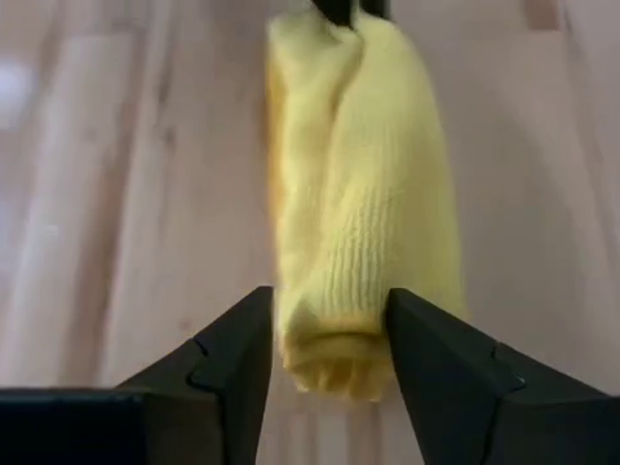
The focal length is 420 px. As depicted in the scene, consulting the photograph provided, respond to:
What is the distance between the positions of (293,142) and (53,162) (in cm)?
11.4

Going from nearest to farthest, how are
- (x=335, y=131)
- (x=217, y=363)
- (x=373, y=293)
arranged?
(x=217, y=363)
(x=373, y=293)
(x=335, y=131)

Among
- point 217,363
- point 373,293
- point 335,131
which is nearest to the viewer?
point 217,363

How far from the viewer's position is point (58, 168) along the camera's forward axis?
17.7 cm

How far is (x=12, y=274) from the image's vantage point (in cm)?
16.4

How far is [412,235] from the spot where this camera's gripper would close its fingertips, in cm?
2.9

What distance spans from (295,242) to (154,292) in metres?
0.068

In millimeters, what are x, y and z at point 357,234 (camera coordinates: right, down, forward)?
(12, 1, 111)

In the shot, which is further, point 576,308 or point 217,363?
point 576,308

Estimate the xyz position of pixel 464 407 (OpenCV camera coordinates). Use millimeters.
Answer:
(25, 29, 69)

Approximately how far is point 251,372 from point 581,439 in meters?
0.050

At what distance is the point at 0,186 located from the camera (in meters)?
0.177

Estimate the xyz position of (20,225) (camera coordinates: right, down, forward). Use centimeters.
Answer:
(-12.1, -0.3, 17.0)

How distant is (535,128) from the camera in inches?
6.21

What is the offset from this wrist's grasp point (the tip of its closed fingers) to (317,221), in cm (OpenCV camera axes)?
(-0.6, -2.3, 1.1)

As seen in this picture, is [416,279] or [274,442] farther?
[274,442]

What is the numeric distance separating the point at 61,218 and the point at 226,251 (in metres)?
0.073

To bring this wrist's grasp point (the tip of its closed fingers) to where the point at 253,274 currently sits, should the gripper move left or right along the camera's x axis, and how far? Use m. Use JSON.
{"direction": "left", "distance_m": 0.028}

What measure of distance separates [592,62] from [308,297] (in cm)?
14.9

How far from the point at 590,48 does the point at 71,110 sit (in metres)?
0.219

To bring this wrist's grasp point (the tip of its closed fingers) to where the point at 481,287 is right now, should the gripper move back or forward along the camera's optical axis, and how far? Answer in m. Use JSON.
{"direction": "forward", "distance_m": 0.033}

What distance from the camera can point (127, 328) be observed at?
152 mm

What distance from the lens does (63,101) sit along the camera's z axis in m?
0.187

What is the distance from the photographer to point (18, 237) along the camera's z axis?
169mm

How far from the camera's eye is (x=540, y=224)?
0.147 m

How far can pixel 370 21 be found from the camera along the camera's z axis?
15.5 cm
